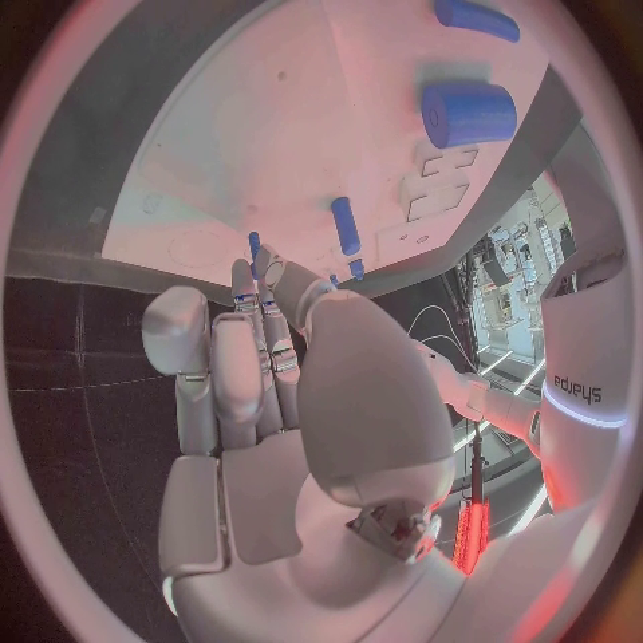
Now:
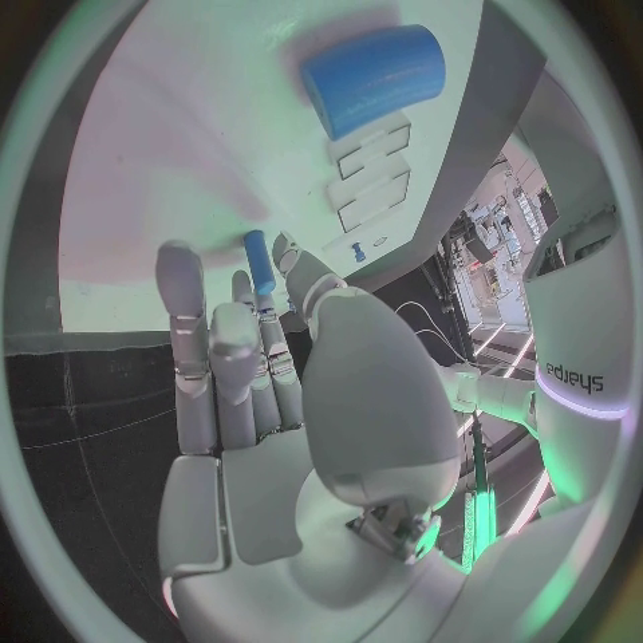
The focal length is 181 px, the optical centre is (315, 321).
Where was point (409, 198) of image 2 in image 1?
[459, 207]
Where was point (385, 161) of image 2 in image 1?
[453, 172]
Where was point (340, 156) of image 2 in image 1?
[427, 158]
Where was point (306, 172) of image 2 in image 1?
[395, 162]
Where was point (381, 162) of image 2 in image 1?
[450, 172]
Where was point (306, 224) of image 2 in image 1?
[376, 206]
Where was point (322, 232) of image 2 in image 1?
[384, 217]
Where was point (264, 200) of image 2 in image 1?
[357, 173]
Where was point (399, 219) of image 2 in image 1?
[442, 223]
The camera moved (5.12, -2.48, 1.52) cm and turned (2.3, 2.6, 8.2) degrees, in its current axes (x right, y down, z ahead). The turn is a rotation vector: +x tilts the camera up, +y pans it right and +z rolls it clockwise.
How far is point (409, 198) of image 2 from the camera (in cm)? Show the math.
In image 1: (459, 207)
Lens distortion: too large to triangulate
Estimated depth ≈ 18.9 cm
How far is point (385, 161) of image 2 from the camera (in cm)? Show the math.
In image 1: (453, 172)
Lens distortion: too large to triangulate
Estimated depth ≈ 10.7 cm
